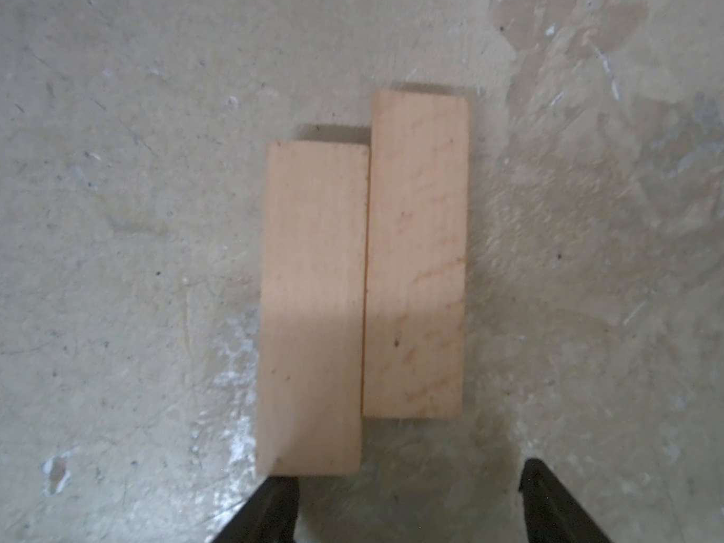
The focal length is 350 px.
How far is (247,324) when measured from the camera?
103 millimetres

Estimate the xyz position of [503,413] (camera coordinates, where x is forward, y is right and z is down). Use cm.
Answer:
(9.8, 4.2, 3.9)

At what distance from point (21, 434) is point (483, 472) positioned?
124 mm

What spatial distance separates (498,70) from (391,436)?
0.104 metres

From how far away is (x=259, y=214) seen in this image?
104 mm

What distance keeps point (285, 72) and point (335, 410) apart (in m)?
0.087

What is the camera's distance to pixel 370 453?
0.328ft

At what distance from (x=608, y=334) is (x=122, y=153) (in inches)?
5.72

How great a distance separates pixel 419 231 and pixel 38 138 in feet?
0.340

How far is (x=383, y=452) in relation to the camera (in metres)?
0.100

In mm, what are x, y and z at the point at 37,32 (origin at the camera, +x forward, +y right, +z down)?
(108, -85, -59)

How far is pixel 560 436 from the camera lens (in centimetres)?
9.7

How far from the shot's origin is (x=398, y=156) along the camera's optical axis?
0.088m

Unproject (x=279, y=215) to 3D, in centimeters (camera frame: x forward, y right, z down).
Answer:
(8.8, -1.9, -1.2)

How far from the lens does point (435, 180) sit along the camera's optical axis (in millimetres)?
87

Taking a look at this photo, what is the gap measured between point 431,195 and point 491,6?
0.201 feet

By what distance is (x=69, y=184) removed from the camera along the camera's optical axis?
10.6 centimetres

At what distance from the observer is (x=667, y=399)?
96mm
